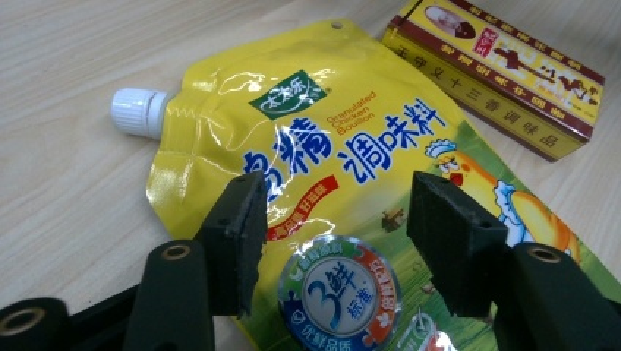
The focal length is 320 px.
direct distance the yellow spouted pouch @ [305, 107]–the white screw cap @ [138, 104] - 71 mm
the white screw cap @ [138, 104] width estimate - 21 mm
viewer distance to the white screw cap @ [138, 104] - 132 mm
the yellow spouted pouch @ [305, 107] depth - 146 mm
